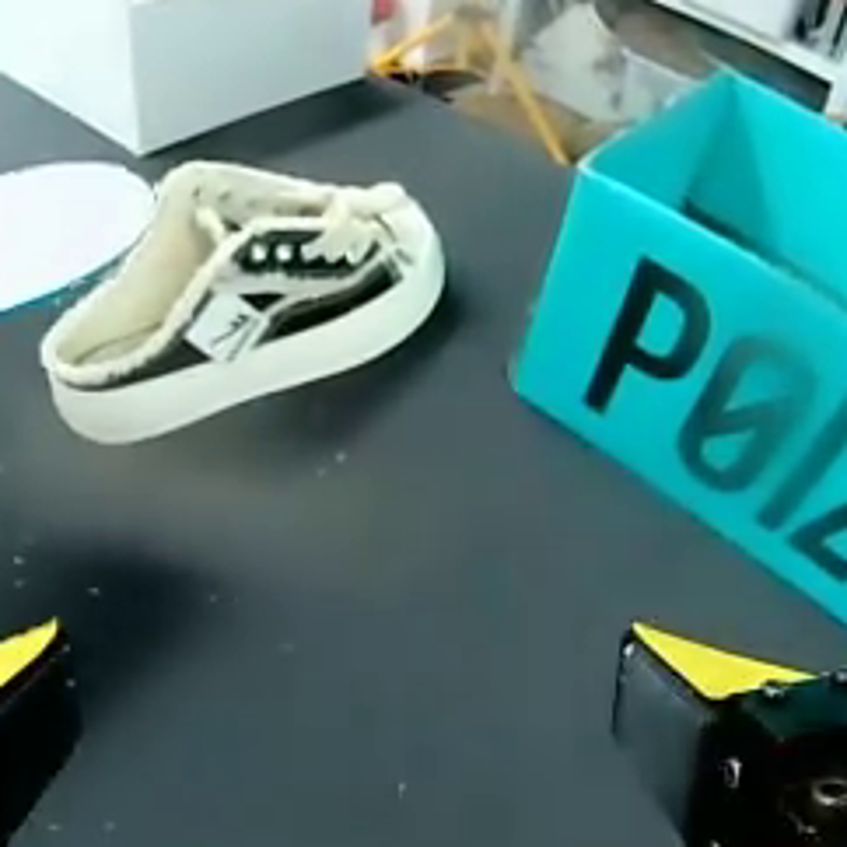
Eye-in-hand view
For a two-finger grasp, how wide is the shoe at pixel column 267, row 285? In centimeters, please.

Approximately 14.0 centimeters.

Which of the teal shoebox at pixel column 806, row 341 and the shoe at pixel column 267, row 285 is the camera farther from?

Probably the shoe.

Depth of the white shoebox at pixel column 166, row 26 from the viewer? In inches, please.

Somewhere near 21.5 inches.

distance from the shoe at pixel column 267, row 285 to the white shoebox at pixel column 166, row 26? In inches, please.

Somewhere around 12.1 inches.

